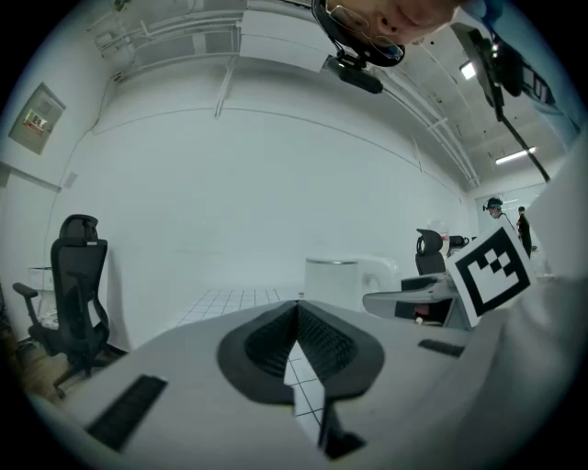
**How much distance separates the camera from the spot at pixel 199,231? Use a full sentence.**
In this image, the depth of the spot at pixel 199,231 is roughly 71.3 centimetres.

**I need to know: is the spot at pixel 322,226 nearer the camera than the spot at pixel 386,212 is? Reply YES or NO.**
YES

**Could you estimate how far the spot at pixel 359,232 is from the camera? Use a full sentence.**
Measured from the camera, the spot at pixel 359,232 is 100.3 centimetres away.

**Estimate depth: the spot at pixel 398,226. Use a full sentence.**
The range from the camera to the spot at pixel 398,226 is 113.5 centimetres.

